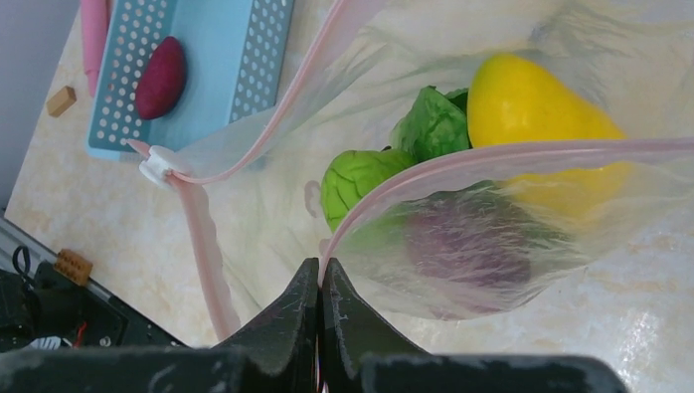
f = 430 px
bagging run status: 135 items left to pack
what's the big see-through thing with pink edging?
It's a clear plastic zip-top bag.
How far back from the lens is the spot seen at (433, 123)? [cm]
That's 24.0 centimetres.
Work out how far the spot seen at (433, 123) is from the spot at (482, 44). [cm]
21.8 centimetres or so.
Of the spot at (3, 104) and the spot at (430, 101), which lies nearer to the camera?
The spot at (430, 101) is closest.
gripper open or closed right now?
closed, fingertips together
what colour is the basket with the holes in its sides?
The basket is light blue.
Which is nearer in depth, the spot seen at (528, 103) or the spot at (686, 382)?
It looks like the spot seen at (528, 103) is nearer.
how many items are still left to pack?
There are 135 items left to pack.
